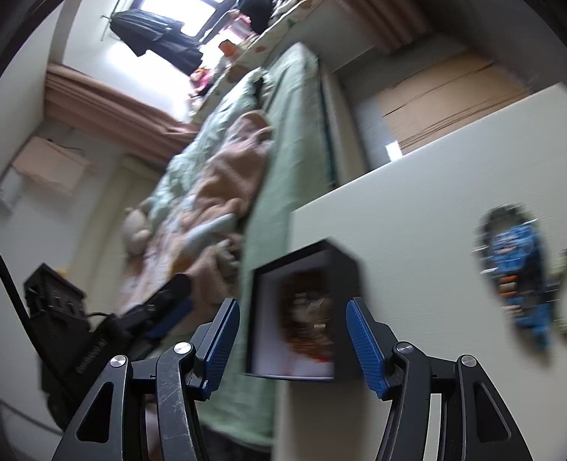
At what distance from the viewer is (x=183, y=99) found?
193.1 cm

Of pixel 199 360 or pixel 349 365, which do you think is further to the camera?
pixel 349 365

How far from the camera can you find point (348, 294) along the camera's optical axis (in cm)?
17.7

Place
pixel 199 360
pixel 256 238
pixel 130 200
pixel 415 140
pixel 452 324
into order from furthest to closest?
pixel 130 200 > pixel 415 140 > pixel 256 238 > pixel 452 324 > pixel 199 360

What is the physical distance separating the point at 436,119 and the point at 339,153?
19.84 inches

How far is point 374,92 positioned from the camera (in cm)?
107.2

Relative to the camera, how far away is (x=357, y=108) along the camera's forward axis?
1.127 metres

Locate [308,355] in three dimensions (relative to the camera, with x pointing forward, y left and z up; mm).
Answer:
(207, -25, -124)

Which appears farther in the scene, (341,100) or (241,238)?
(341,100)

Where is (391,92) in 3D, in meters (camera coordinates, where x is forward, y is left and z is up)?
(0.965, -0.551, 0.729)

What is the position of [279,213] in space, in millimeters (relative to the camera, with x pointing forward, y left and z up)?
(380, 7, 28)

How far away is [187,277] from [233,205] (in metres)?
0.301

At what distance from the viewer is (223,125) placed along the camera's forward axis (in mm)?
765

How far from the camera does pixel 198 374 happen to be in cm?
6.6

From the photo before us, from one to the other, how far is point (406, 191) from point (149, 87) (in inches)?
97.41

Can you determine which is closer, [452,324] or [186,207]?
[452,324]

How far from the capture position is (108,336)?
0.304 feet

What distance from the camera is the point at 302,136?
19.65 inches

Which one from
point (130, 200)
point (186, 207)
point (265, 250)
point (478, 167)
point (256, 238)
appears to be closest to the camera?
point (478, 167)

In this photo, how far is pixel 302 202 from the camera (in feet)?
1.276

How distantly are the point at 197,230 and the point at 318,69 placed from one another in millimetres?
1078

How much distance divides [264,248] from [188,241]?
0.146 meters

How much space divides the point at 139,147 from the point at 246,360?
2.360m
